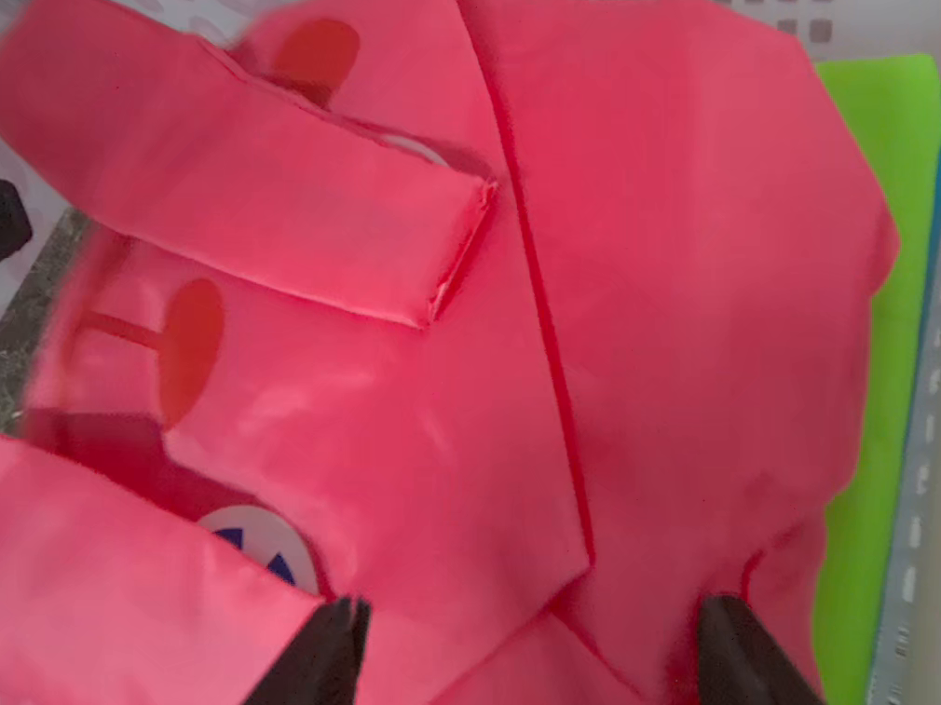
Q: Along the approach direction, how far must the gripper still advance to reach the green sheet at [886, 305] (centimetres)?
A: 5.9 cm forward.
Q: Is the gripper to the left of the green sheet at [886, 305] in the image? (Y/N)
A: Y
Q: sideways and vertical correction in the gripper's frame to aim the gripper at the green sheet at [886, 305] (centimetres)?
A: 8.1 cm right; 2.2 cm up.
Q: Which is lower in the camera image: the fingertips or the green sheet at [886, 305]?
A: The fingertips.
